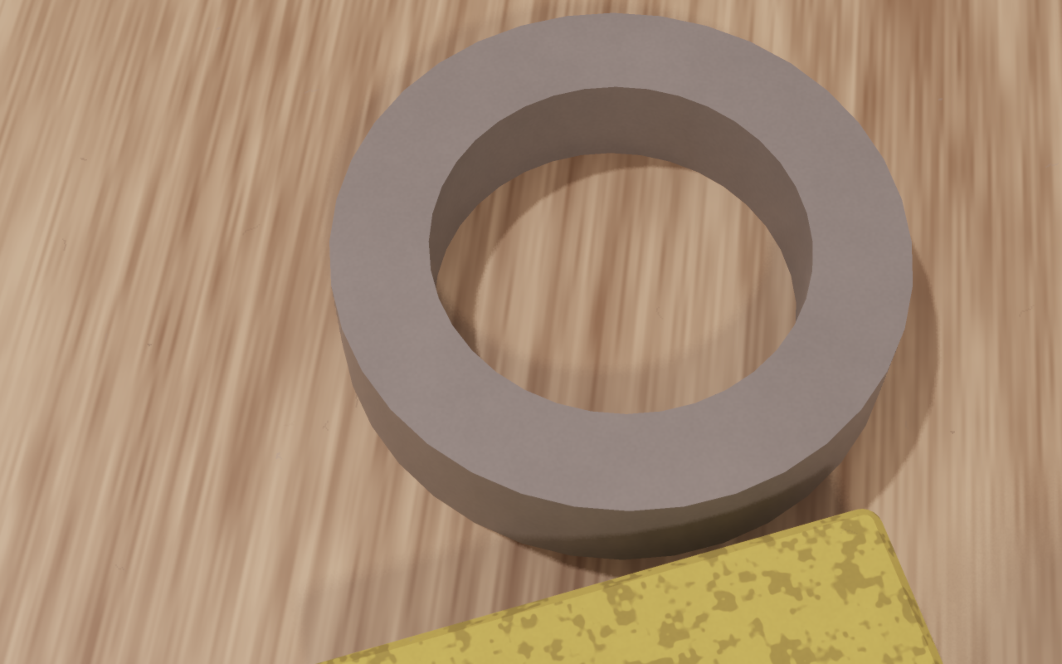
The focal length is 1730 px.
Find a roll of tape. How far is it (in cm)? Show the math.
Location: (654, 112)
Opposite edges: (344, 177), (881, 389)
Apparent span = sqrt((881 - 344)^2 + (389 - 177)^2) = 577 px
Physical span: about 11.4 cm
Depth = focal length * physical span / apparent span = 1730 * 11.4 / 577 = 34.2 cm
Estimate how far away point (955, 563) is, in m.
0.336
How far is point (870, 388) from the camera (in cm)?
32.8
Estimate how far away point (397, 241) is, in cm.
34.3
